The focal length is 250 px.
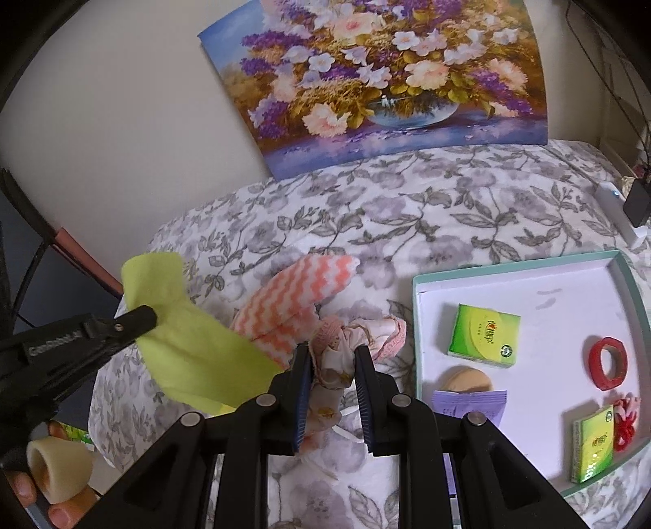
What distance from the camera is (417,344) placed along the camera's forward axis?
197mm

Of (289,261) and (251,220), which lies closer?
(289,261)

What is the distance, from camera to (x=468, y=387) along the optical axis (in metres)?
0.171

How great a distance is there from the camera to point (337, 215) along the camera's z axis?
0.360 m

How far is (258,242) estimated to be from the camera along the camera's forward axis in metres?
0.400

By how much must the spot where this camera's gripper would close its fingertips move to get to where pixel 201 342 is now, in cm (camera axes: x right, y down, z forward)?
(-9.5, 0.4, 3.3)

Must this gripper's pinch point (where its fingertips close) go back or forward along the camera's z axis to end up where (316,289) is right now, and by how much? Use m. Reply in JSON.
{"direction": "forward", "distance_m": 0.078}

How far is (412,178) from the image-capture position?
1.153 feet

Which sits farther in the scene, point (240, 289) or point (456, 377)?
point (240, 289)

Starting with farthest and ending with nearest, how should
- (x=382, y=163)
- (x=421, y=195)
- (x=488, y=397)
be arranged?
(x=382, y=163), (x=421, y=195), (x=488, y=397)

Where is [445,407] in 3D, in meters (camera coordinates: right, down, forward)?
(0.089, 0.093, 0.162)

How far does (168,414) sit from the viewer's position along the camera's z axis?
0.280 meters

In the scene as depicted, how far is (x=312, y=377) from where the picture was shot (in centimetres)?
11.4

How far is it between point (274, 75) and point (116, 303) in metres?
1.522

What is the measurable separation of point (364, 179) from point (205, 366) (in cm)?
36.3

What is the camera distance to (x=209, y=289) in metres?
0.384

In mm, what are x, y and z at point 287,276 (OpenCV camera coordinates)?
(-40, -10, 235)

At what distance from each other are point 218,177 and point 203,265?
0.876 ft

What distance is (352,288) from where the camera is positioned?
0.940 ft

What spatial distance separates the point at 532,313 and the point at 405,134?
13.98 inches

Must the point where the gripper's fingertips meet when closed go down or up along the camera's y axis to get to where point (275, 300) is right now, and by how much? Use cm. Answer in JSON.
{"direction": "up", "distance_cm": 2.4}

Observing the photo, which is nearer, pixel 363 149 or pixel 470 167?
pixel 470 167

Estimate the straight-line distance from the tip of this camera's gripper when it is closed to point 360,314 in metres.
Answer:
0.140

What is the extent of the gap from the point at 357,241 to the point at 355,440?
23.5 centimetres

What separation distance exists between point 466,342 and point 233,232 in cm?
42.8

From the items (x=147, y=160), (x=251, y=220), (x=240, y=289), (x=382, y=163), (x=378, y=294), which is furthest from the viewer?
(x=147, y=160)

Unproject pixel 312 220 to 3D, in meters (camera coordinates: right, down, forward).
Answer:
(-0.027, -0.102, 0.377)
